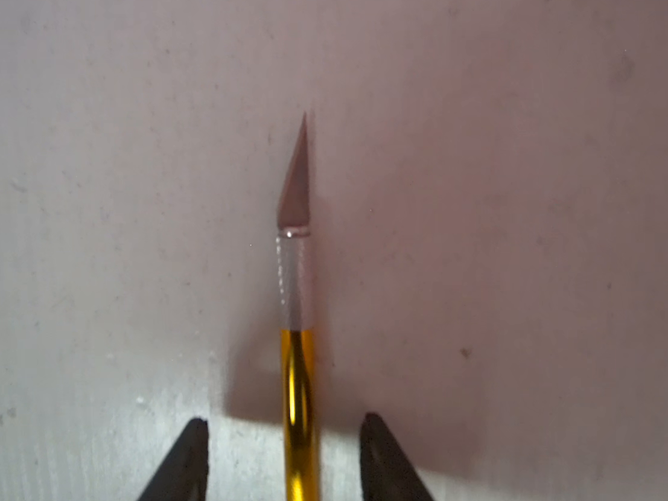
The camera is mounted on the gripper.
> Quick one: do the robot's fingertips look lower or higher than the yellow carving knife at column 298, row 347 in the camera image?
lower
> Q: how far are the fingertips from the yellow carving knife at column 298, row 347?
about 0.020 m
